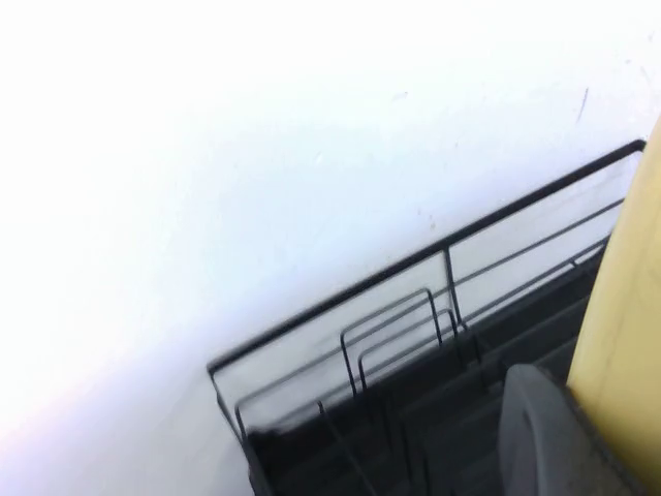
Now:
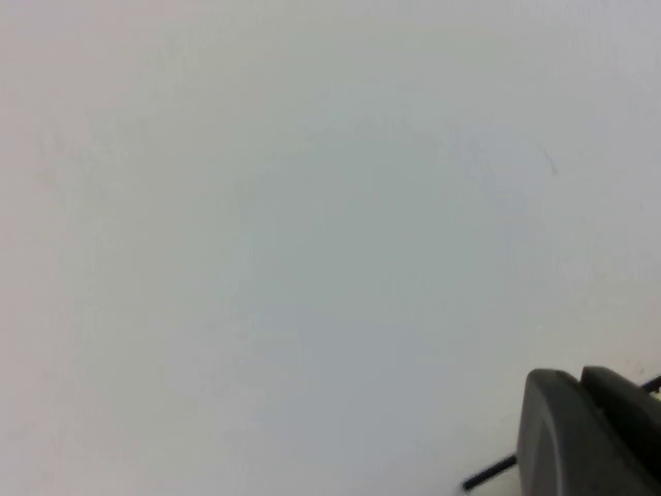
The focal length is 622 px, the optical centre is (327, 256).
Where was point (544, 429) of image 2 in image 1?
on the gripper
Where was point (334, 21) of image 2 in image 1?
out of view
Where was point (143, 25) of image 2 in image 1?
out of view
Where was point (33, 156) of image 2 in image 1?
out of view
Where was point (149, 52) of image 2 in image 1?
out of view
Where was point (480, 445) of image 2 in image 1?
[224, 313]
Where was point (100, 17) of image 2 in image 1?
out of view
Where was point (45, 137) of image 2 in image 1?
out of view
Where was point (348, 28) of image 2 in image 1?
out of view
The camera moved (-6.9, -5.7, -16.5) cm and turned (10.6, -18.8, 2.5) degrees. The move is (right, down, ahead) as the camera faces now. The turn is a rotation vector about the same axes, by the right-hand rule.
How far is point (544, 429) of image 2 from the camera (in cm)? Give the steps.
In image 1: it moves with the camera, so can't triangulate
Depth by eye ≈ 9.8 cm
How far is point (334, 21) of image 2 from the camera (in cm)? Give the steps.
In image 1: out of view, so can't triangulate
Depth by eye ≈ 43.0 cm
